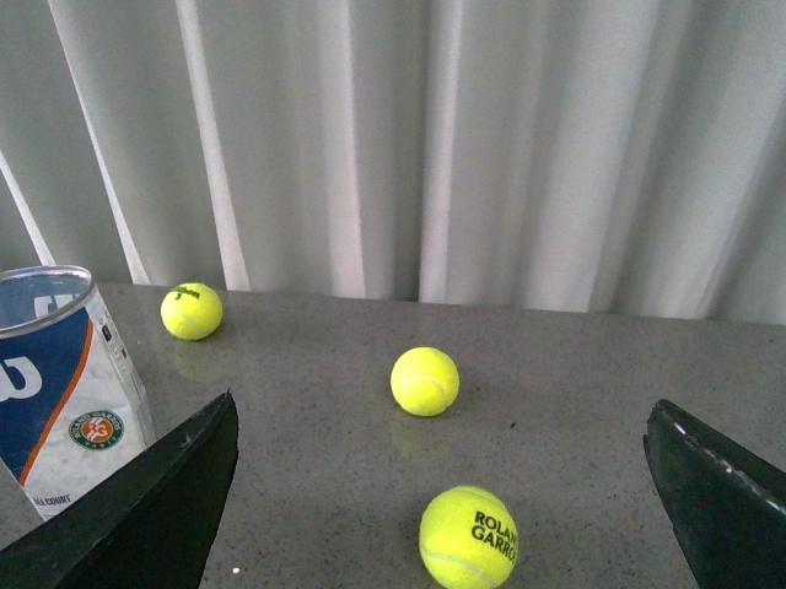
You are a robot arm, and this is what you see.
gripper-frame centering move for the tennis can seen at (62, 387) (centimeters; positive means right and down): (-19, 10)
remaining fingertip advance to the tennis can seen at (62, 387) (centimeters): 12
